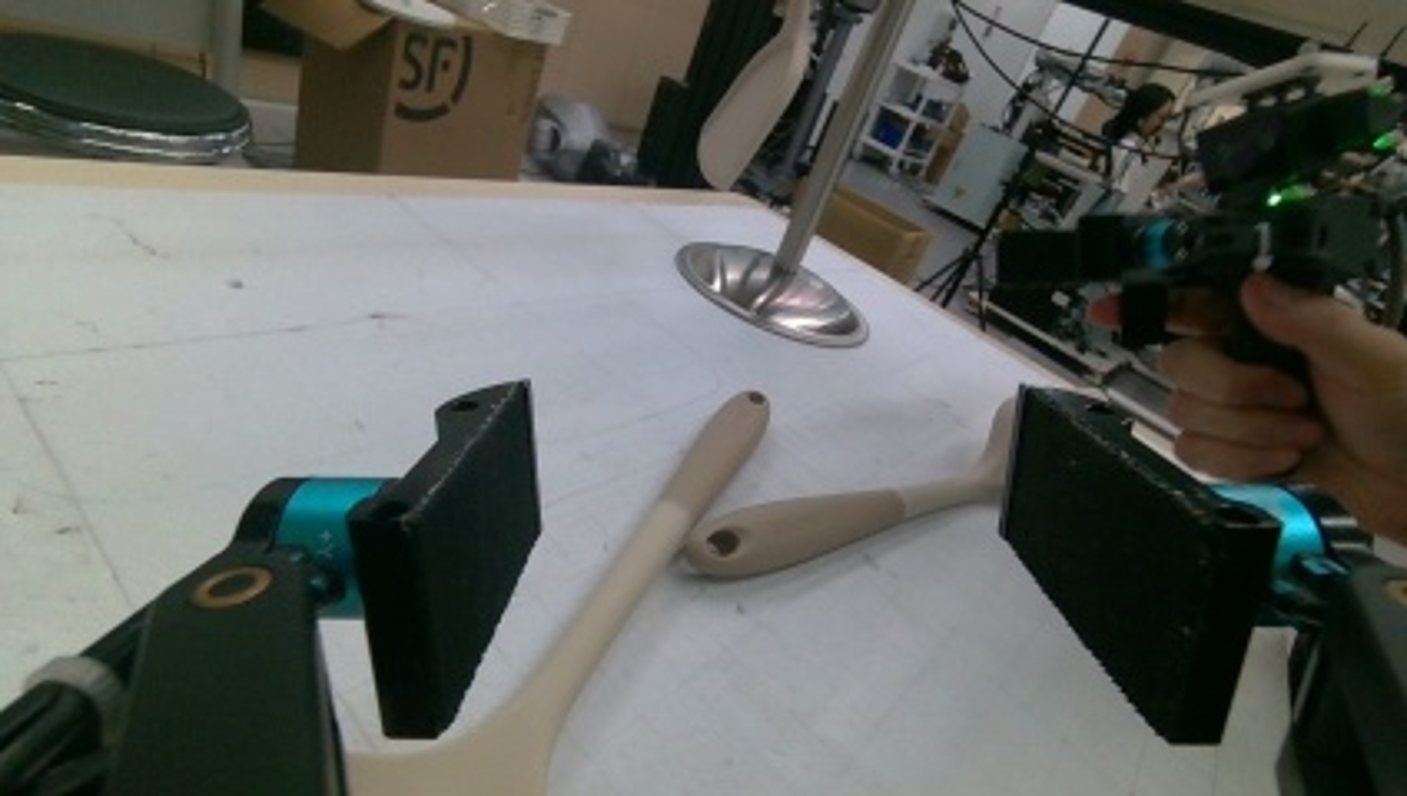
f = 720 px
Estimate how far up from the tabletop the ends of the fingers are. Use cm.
11.4 cm

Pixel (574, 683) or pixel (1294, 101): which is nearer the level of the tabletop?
Pixel (574, 683)

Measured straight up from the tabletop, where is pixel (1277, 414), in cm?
10.8 cm

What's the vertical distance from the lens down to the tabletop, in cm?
17.1 cm

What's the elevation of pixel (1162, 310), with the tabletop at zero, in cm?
12.2 cm

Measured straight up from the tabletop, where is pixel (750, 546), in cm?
1.5 cm

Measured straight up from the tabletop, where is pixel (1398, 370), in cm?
14.1 cm

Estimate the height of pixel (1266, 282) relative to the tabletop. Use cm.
15.0 cm

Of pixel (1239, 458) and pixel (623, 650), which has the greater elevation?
Pixel (1239, 458)

